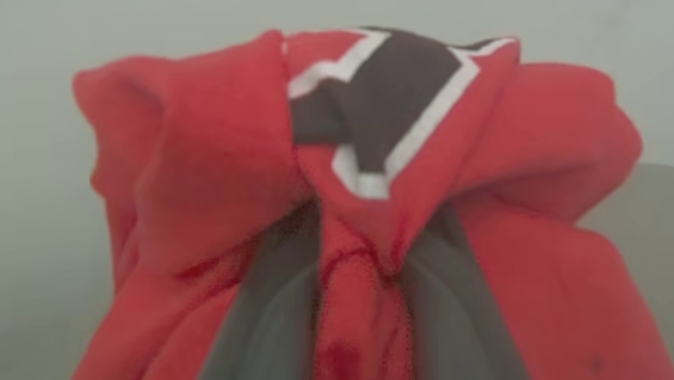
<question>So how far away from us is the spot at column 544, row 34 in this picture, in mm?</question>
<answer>626mm</answer>
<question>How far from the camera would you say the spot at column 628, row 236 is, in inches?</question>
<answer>20.0in</answer>
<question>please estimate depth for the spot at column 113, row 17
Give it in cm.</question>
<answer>45.3cm</answer>
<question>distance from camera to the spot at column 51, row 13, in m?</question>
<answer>0.436m</answer>
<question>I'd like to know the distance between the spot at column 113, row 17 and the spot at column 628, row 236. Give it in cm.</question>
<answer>47.2cm</answer>
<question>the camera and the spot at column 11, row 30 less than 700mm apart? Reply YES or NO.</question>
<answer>YES</answer>
